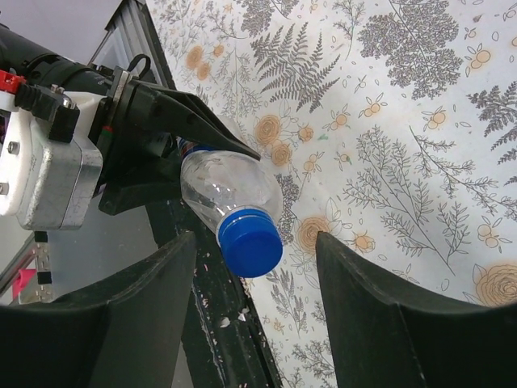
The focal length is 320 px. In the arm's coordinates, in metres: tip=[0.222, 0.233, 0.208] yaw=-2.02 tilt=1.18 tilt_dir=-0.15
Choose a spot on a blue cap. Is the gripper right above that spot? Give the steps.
Blue cap: pixel (250, 242)
Going straight down, the gripper lands at: (255, 238)
Error right in the picture ≈ -0.002 m
Error up in the picture ≈ -0.002 m
Picture right, in the arm's axes = (cos(yaw), sin(yaw)) = (cos(-2.02), sin(-2.02)) = (-0.434, -0.901)
Picture up, in the arm's axes = (-sin(yaw), cos(yaw)) = (0.901, -0.434)
Move = error right · picture right + error up · picture up = -0.002 · (-0.434, -0.901) + (-0.002) · (0.901, -0.434) = (-0.001, 0.003) m
New position = tip + move = (0.222, 0.233) + (-0.001, 0.003) = (0.221, 0.236) m
Distance to move = √((-0.001)² + 0.003²) = 0.003 m
Lined up (within 0.02 m)? 0.003 < 0.02, so yes
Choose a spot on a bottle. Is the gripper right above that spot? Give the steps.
Bottle: pixel (229, 187)
Going straight down, the gripper lands at: (255, 238)
Error right in the picture ≈ -0.028 m
Error up in the picture ≈ 0.031 m
Picture right, in the arm's axes = (cos(yaw), sin(yaw)) = (cos(-2.02), sin(-2.02)) = (-0.434, -0.901)
Picture up, in the arm's axes = (-sin(yaw), cos(yaw)) = (0.901, -0.434)
Move = error right · picture right + error up · picture up = -0.028 · (-0.434, -0.901) + 0.031 · (0.901, -0.434) = (0.040, 0.012) m
New position = tip + move = (0.222, 0.233) + (0.040, 0.012) = (0.262, 0.245) m
Distance to move = √(0.040² + 0.012²) = 0.042 m
Lined up (within 0.02 m)? 0.042 ≥ 0.02, so no
